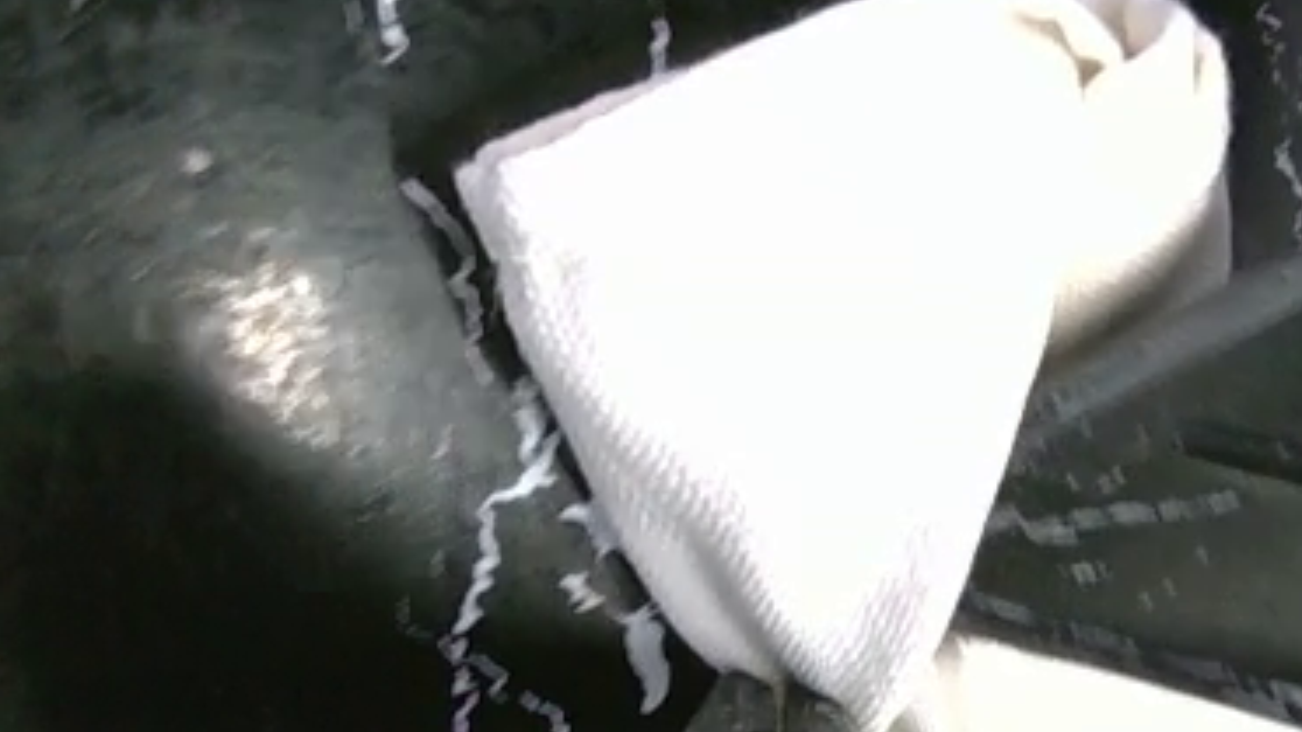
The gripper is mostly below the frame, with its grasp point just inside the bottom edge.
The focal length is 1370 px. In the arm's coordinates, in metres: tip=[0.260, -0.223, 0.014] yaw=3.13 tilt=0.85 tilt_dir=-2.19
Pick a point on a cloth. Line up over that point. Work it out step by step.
Cloth: pixel (796, 264)
Where the gripper would land: (758, 709)
Offset right in the picture ≈ -0.007 m (measured in the arm's xy plane; from this camera angle, the point appears right of the landing spot)
Offset up in the picture ≈ 0.049 m
Picture right, in the arm's axes = (cos(yaw), sin(yaw)) = (cos(3.13), sin(3.13)) = (-1.000, 0.012)
Picture up, in the arm's axes = (-sin(yaw), cos(yaw)) = (-0.012, -1.000)
Move = offset right * picture right + offset up * picture up = -0.007 * (-1.000, 0.012) + 0.049 * (-0.012, -1.000) = (0.006, -0.049) m
New position = tip + move = (0.260, -0.223) + (0.006, -0.049) = (0.266, -0.272) m
Length of the move = sqrt(0.006^2 + (-0.049)^2) = 0.049 m
Lined up already (within 0.02 m)? 0.049 >= 0.02, so no
